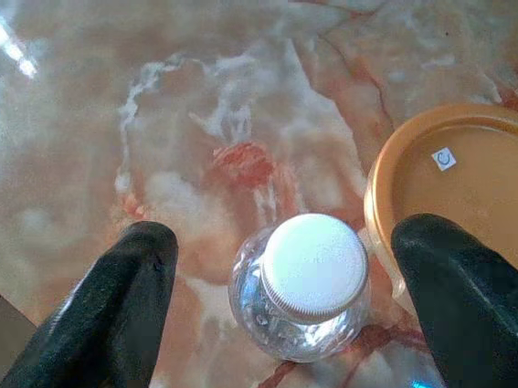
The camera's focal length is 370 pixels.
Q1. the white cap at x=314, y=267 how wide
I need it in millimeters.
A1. 30 millimeters, roughly.

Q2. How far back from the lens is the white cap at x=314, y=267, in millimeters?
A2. Close to 104 millimeters.

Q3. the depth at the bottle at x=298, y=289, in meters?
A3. Roughly 0.102 meters.

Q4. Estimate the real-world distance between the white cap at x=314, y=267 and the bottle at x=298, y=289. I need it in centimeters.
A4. The distance is about 0.8 centimeters.

